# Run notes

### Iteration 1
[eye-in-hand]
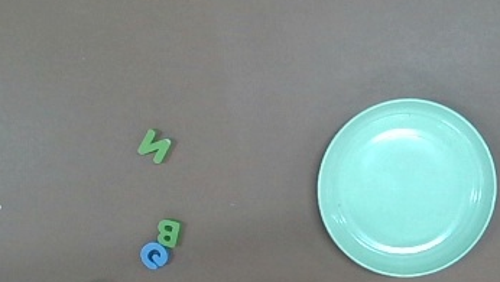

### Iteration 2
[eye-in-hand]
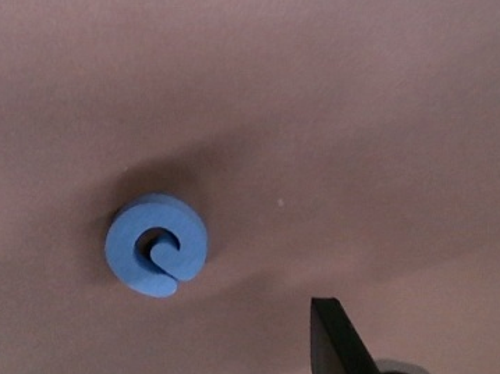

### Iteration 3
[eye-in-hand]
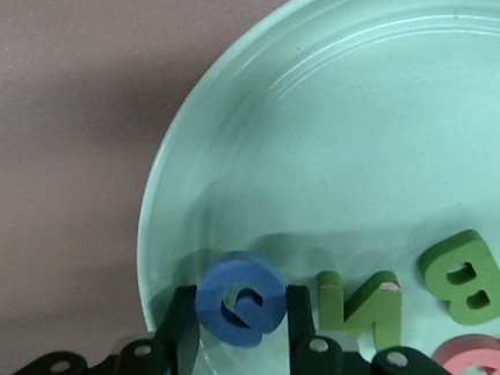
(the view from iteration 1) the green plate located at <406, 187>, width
Roughly 20.0 centimetres

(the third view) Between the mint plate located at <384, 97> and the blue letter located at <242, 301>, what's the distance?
Roughly 8.0 centimetres

